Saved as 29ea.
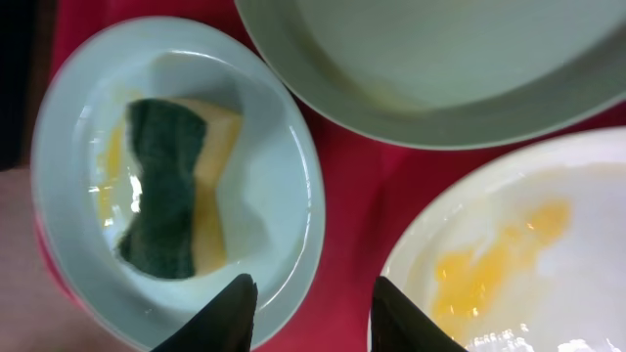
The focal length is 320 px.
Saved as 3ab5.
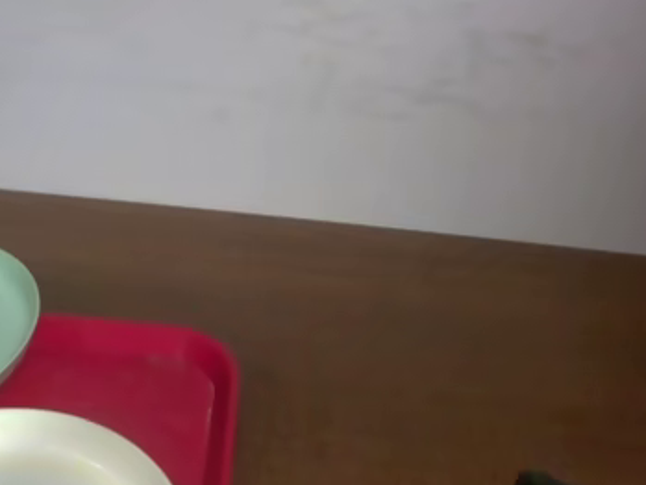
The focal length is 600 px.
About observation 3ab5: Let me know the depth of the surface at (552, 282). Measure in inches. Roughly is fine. Somewhere near 23 inches.
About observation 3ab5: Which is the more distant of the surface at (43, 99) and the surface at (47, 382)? My answer is the surface at (43, 99).
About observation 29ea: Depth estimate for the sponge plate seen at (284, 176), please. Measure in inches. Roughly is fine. Looks like 7 inches.
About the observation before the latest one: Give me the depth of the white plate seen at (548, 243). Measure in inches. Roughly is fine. Its depth is about 5 inches.
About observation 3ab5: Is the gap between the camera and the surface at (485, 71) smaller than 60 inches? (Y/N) Y
